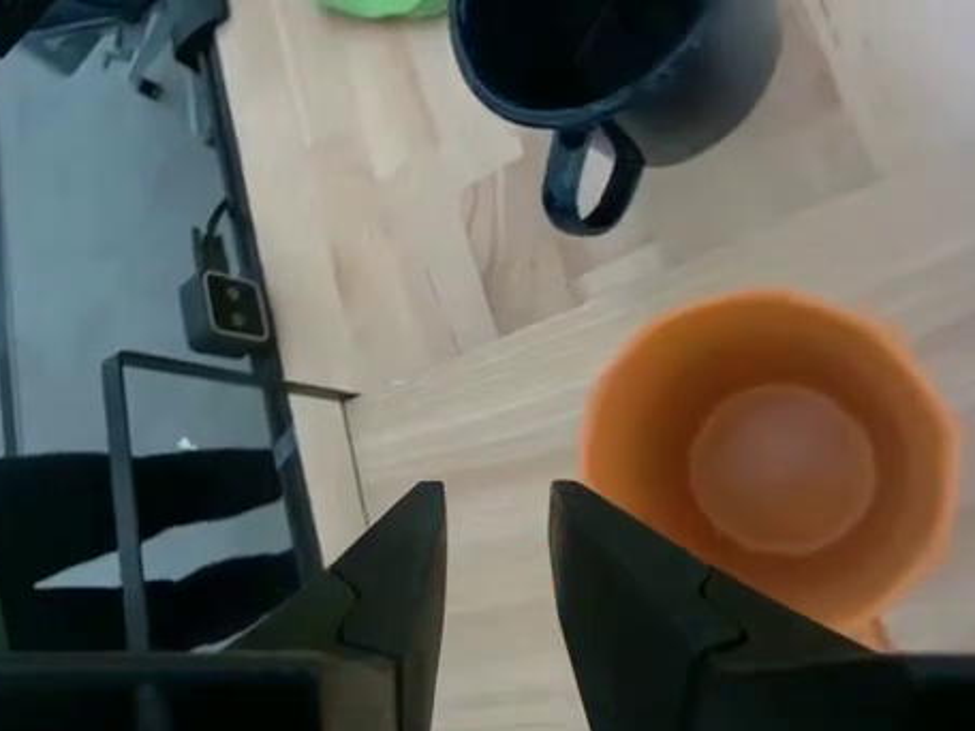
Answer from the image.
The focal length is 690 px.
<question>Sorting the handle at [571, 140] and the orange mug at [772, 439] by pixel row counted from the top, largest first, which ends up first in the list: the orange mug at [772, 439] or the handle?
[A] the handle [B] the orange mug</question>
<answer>[B] the orange mug</answer>
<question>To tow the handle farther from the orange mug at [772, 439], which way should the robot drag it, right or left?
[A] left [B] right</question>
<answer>[A] left</answer>
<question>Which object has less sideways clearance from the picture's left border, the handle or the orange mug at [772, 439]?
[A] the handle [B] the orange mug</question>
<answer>[A] the handle</answer>
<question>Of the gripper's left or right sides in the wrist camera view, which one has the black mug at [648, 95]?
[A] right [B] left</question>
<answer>[A] right</answer>
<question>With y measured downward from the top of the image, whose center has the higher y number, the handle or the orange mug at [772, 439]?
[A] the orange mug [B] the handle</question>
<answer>[A] the orange mug</answer>
